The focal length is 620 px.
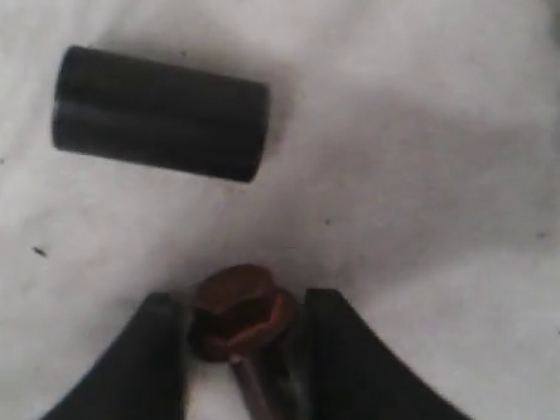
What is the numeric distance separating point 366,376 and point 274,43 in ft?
0.20

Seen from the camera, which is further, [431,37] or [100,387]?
[431,37]

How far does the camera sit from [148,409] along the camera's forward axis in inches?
3.23

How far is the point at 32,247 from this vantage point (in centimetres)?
11.4

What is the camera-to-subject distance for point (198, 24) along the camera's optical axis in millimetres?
109

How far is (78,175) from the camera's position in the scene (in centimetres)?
11.2

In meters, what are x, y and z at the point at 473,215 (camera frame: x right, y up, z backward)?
(0.039, -0.001, -0.129)

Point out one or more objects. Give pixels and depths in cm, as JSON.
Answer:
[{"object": "bolt", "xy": [240, 317], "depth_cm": 11.4}]

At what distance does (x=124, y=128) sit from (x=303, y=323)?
0.05 metres

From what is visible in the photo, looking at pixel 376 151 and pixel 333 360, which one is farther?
pixel 376 151

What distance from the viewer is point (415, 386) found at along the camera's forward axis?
85mm

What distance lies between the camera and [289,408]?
4.77 inches

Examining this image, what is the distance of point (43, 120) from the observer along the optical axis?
10.8 centimetres

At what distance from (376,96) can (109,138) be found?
0.169 ft

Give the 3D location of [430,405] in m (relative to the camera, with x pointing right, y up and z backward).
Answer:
(0.018, -0.024, -0.080)

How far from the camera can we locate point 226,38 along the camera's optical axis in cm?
11.1

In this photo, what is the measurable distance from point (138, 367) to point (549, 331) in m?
0.09

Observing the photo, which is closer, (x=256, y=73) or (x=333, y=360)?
(x=333, y=360)
